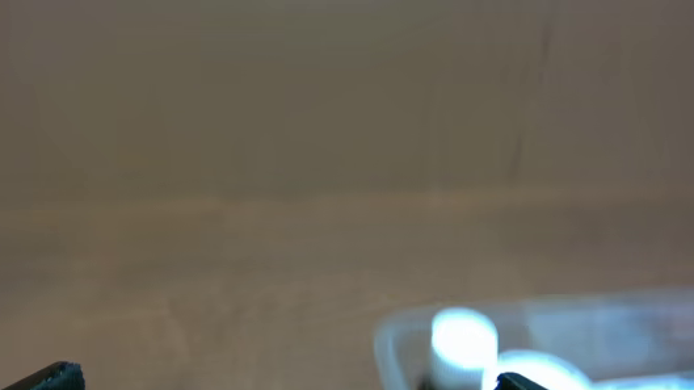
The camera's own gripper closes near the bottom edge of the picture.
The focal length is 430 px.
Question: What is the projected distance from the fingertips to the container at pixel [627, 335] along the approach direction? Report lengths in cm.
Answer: 11.9

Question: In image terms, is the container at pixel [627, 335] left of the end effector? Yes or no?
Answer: No.

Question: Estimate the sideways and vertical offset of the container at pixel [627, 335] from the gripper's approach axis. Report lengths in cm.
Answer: right by 19.3 and down by 8.2

